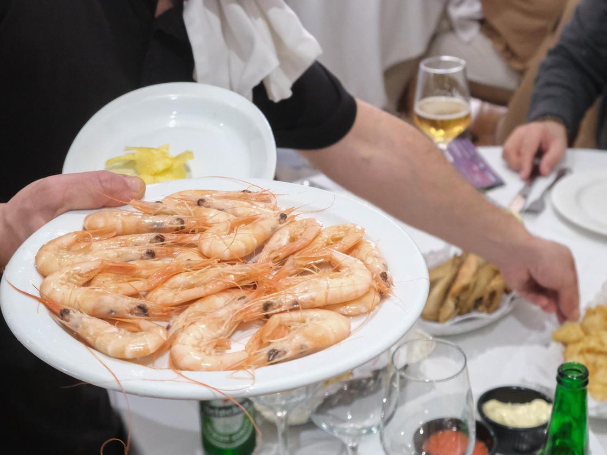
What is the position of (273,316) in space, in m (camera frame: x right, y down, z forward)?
(-0.03, 0.10, 0.97)

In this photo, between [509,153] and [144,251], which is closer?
[144,251]

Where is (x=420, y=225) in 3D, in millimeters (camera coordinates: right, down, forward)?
(223, -4, 1691)

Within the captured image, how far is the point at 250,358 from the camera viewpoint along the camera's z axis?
0.91m

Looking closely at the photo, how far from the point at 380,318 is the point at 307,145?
0.75 m

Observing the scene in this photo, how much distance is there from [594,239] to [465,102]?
48cm

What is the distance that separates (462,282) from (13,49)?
31.5 inches

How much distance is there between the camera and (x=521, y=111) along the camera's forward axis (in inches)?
124

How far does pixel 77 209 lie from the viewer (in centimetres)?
109

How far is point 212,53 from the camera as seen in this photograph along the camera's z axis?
1461 millimetres

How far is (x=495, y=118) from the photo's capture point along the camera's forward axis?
4.93 metres

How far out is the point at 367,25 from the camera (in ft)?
12.7

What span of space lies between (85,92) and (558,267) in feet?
2.73

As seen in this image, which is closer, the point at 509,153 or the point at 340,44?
the point at 509,153

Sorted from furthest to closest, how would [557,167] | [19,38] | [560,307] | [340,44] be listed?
[340,44]
[557,167]
[560,307]
[19,38]

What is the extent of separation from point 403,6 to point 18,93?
294 cm

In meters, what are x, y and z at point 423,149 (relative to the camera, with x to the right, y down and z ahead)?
(0.23, -0.15, 1.67)

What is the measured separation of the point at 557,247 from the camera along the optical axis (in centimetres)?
154

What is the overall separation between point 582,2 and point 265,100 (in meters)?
1.59

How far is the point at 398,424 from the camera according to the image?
1.08m

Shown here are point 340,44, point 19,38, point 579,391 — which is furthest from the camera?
point 340,44

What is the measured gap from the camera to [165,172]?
132cm

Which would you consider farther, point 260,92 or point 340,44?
point 340,44
